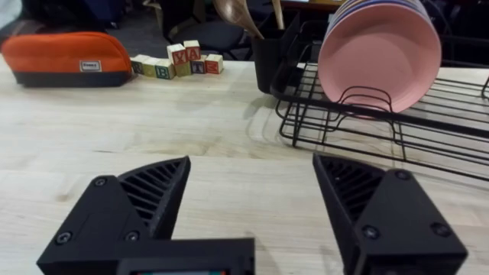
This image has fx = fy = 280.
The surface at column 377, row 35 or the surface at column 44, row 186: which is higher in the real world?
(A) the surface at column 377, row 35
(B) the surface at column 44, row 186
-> A
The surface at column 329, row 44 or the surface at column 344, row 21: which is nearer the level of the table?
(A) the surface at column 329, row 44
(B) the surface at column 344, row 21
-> A
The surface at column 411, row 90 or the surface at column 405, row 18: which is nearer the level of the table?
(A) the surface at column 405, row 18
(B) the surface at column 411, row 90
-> B
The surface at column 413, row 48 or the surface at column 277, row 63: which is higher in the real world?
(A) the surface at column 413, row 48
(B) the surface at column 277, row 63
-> A
